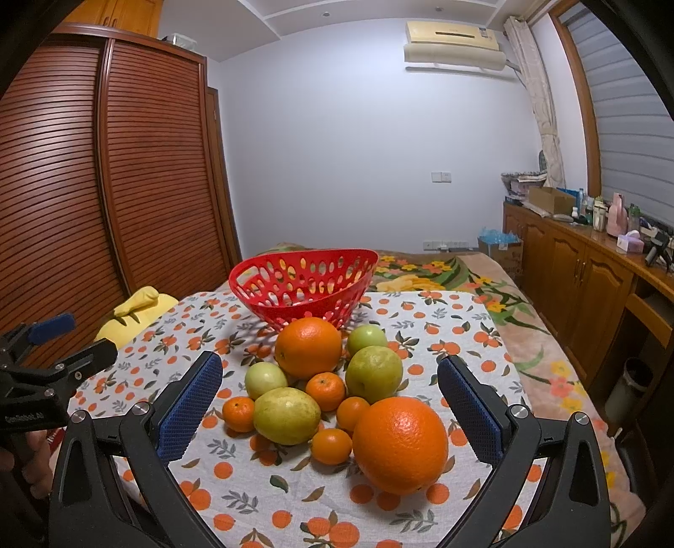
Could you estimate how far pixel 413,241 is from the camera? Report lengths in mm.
2235 mm from the camera.
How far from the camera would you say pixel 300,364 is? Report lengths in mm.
Maybe 276 mm.
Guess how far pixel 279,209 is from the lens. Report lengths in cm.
Around 236.9 cm.
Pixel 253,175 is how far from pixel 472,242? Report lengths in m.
Just about 2.153 m.
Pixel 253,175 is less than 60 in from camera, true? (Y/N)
N
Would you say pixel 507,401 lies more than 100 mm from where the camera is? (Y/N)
Y
